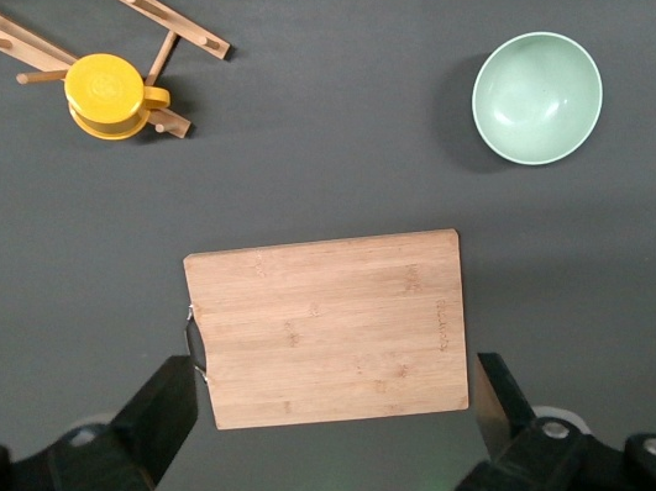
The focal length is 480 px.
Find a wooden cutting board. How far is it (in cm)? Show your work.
Location: (340, 328)
Edges: (204, 343), (462, 318)
Apparent size = sqrt((462 - 204)^2 + (343 - 318)^2) = 259 px
Real size ≈ 32.3 cm
Depth = focal length * real size / apparent size = 480 * 32.3 / 259 = 59.9 cm
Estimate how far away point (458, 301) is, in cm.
58.2
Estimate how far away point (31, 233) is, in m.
0.583
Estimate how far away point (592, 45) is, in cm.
53.4
